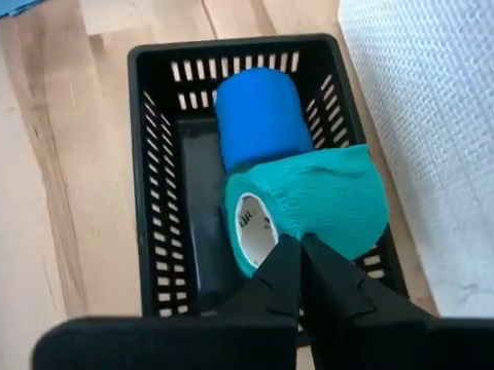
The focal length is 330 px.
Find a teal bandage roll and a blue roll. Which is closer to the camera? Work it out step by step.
Teal bandage roll: pixel (313, 191), depth ≈ 11.3 cm
Blue roll: pixel (265, 135), depth ≈ 16.9 cm
Compare the depths: 11.3 < 16.9
Answer: teal bandage roll
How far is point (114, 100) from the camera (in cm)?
22.1
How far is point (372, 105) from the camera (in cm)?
23.3
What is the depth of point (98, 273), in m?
0.19
